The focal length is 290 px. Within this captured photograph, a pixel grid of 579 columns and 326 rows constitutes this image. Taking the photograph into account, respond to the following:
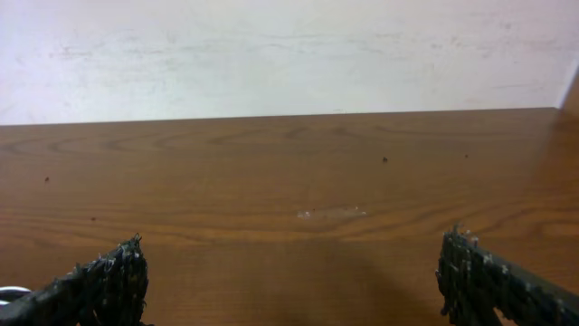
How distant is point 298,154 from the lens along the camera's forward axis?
18.57 inches

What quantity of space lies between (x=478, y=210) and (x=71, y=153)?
0.628m

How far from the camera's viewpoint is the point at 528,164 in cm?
41.8

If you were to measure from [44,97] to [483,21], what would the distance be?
862 millimetres

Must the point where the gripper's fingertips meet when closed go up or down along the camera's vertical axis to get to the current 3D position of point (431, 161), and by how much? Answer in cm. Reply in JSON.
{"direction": "up", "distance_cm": 3.5}

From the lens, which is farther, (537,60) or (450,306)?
(537,60)

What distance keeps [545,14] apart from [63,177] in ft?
2.827

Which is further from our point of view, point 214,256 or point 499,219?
point 499,219

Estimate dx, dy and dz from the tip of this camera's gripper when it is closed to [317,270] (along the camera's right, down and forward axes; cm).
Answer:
(3.0, 7.1, 19.0)

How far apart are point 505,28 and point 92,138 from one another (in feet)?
2.622

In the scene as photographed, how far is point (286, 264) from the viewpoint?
0.955 feet

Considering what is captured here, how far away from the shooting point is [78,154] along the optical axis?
503mm

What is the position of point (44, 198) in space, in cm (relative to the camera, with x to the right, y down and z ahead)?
(-33.4, 5.1, 40.1)

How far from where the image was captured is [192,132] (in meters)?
0.558

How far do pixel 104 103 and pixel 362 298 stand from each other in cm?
60.7

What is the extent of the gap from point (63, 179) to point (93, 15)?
0.296m

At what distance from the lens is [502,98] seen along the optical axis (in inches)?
23.66

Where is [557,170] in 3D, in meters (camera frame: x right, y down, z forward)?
(0.377, 0.013, 0.404)

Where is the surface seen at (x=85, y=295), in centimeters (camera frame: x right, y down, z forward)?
(-4.9, 3.3, 7.1)

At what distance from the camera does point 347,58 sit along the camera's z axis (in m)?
0.556

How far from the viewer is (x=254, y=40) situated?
53.8 centimetres

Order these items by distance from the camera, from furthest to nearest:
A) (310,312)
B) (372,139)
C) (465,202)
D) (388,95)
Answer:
(388,95), (372,139), (465,202), (310,312)

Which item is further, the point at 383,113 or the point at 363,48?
the point at 383,113

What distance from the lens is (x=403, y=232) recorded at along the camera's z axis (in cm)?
32.0

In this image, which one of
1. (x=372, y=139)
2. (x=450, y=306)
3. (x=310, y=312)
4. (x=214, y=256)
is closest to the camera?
(x=450, y=306)

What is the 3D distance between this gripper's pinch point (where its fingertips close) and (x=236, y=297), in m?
0.196

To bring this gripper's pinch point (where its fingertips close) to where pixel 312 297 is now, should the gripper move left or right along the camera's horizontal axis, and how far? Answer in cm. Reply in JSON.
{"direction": "right", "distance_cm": 2.3}
